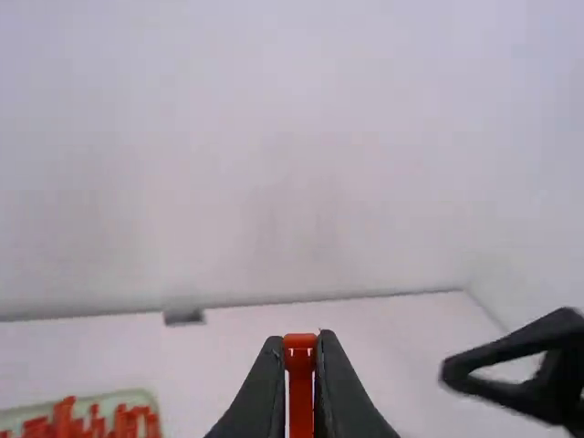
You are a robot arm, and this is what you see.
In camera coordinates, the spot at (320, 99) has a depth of 48.2 cm.
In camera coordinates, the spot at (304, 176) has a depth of 54.7 cm.
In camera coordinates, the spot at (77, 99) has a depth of 36.1 cm.
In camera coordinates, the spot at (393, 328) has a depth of 76.1 cm.
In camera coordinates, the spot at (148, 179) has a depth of 44.1 cm.
